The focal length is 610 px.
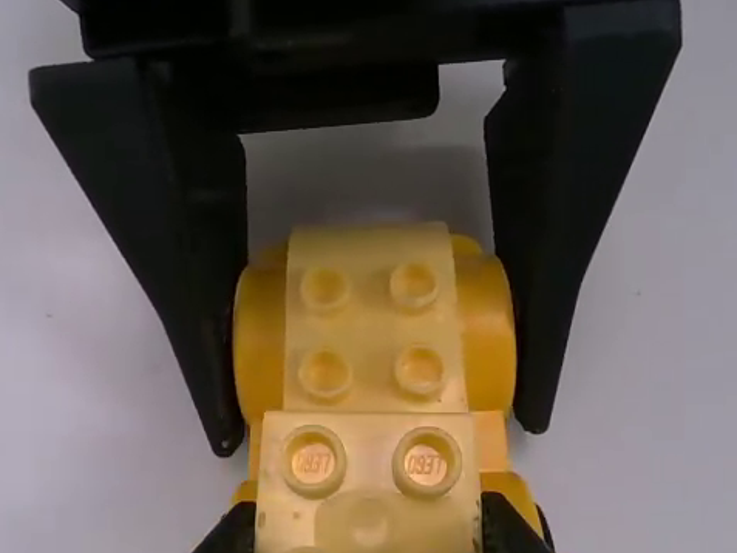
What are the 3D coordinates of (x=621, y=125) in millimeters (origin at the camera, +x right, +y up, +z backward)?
(40, 24, -98)

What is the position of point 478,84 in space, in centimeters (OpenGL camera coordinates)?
(3.3, 5.8, -18.8)

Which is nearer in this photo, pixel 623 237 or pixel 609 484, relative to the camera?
pixel 609 484

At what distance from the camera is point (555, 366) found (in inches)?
4.64

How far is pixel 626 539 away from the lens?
127 millimetres

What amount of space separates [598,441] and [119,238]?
0.111m

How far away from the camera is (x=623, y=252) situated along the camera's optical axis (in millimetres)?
160

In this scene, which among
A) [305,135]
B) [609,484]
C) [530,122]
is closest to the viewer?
[530,122]

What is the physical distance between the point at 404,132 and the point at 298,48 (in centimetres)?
8.2

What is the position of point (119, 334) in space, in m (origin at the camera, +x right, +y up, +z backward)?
(-0.063, -0.015, -0.151)

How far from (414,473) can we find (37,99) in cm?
8.2

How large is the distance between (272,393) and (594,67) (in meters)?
0.078

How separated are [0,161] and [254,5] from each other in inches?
4.78

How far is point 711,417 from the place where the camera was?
0.140 meters

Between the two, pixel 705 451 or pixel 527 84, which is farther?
pixel 705 451

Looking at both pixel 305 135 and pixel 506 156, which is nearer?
pixel 506 156

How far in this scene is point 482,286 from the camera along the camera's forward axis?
116 millimetres

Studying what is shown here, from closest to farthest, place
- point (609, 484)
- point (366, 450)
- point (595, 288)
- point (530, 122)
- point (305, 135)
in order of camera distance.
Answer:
point (366, 450) < point (530, 122) < point (609, 484) < point (595, 288) < point (305, 135)

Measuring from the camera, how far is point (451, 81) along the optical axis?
18.9cm

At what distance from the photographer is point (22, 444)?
0.138 metres

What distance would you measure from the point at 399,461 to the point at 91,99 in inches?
2.88

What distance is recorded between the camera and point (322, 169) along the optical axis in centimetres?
17.4

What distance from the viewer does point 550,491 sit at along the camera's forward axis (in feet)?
0.433
